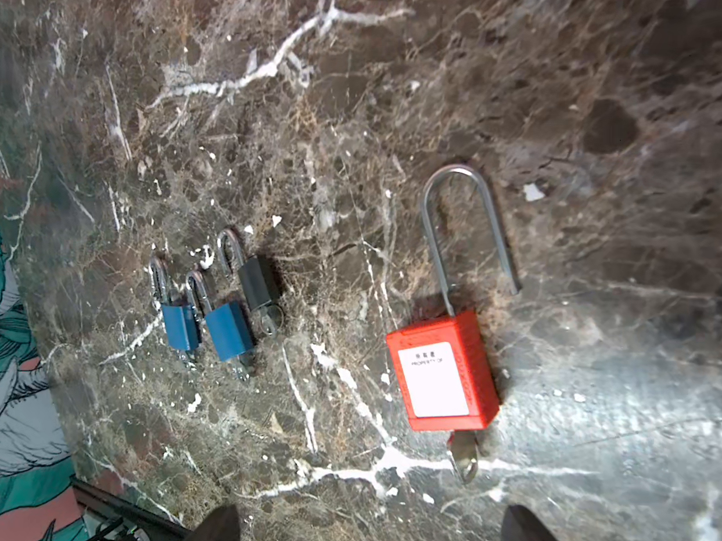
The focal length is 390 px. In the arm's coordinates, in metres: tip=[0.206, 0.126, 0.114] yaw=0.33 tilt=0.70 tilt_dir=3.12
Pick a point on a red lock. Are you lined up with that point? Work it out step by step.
Red lock: pixel (443, 372)
Where the gripper would land if lowered vertically: (506, 376)
Gap right in the image ≈ -0.021 m
Gap up in the image ≈ 0.004 m
Image right, in the arm's axes = (cos(yaw), sin(yaw)) = (cos(0.33), sin(0.33)) = (0.946, 0.324)
Image up, in the arm's axes = (-sin(yaw), cos(yaw)) = (-0.324, 0.946)
Move = gap right × image right + gap up × image up = -0.021 × (0.946, 0.324) + 0.004 × (-0.324, 0.946) = (-0.021, -0.003) m
Target = tip + move = (0.206, 0.126) + (-0.021, -0.003) = (0.185, 0.123) m
Length of the move = √((-0.021)² + (-0.003)²) = 0.021 m
Lined up (within 0.02 m)? 0.021 ≥ 0.02, so no
